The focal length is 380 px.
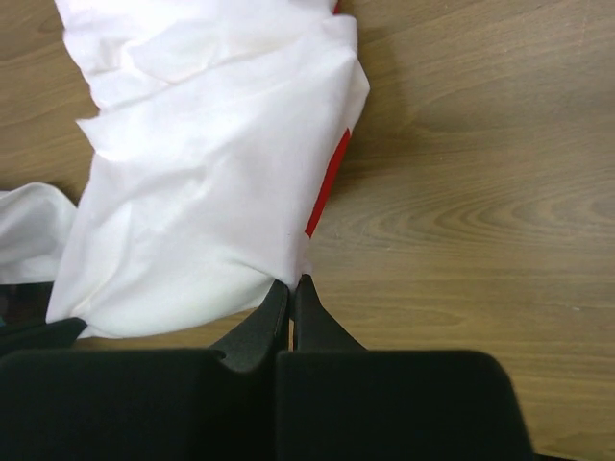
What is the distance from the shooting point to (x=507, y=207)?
0.780 ft

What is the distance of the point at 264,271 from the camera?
0.155 metres

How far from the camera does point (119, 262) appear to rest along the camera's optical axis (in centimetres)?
24.2

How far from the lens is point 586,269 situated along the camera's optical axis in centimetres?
23.1

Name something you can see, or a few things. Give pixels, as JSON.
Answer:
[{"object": "white cloth", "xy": [202, 211]}]

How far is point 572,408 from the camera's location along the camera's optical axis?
0.858 feet

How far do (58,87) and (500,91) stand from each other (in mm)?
379

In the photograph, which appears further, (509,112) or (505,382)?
(509,112)

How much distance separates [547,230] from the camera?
0.233 metres

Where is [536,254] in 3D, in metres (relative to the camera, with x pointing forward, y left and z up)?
(0.240, -0.145, -0.014)

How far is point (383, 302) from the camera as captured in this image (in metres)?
0.292

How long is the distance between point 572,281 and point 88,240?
0.322m

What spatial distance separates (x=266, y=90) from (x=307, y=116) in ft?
0.115

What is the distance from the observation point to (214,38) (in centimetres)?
24.7

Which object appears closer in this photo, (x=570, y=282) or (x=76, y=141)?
(x=570, y=282)

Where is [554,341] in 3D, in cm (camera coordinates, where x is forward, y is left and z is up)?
(25.2, -16.5, -7.4)

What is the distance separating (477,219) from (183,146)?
0.628ft
